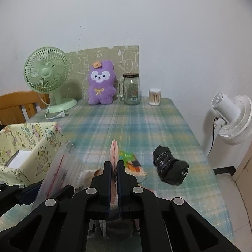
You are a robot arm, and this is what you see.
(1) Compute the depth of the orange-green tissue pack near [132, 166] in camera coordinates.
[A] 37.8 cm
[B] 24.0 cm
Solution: [B]
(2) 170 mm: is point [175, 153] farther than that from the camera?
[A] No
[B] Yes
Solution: [B]
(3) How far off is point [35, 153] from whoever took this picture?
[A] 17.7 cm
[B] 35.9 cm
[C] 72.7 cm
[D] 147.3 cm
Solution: [A]
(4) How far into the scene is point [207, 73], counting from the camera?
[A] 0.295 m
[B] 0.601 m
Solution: [B]
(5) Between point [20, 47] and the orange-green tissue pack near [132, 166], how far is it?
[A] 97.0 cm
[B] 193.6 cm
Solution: [A]
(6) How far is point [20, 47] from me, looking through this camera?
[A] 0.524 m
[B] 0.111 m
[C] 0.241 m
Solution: [A]
